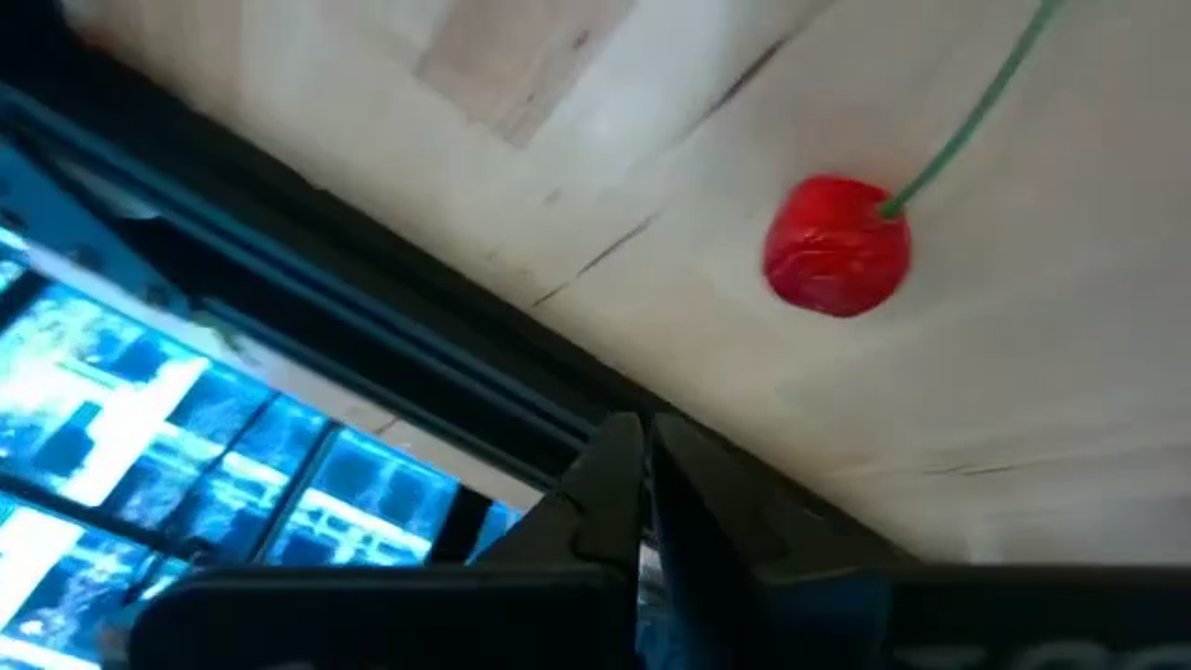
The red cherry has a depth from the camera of 9.5 centimeters.
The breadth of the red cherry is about 2.2 centimeters.
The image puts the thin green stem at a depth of 9.5 centimeters.
